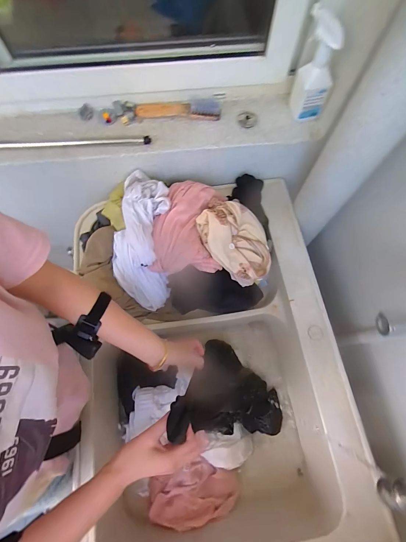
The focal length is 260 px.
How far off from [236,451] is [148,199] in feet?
2.112

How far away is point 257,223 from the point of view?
647 millimetres

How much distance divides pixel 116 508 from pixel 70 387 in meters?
0.402

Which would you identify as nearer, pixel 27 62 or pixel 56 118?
pixel 27 62

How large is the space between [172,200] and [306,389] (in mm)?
586

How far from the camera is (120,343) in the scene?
0.455 metres

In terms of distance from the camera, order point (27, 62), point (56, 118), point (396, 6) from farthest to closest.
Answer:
point (56, 118) → point (27, 62) → point (396, 6)

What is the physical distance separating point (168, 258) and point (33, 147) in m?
0.406

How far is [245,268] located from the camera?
0.602 metres

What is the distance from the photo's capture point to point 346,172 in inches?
19.94

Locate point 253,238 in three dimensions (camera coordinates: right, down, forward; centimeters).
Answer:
(12.4, -8.1, 64.1)

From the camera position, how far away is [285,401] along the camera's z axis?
0.720 meters

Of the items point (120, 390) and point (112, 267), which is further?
point (120, 390)

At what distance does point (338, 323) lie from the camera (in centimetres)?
71.1

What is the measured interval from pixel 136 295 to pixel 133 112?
17.60 inches

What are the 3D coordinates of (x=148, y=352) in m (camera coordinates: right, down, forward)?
(-0.096, 0.144, 0.462)

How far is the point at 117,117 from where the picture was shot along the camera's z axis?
0.635 m

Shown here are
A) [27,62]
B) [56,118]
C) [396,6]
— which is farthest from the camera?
[56,118]

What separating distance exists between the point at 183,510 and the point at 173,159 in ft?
2.709

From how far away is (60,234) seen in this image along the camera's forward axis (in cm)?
82.9

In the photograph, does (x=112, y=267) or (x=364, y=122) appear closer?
(x=364, y=122)

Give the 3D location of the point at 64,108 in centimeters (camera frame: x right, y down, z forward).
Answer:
(-32.9, -38.4, 62.0)

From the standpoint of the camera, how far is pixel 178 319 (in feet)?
2.213
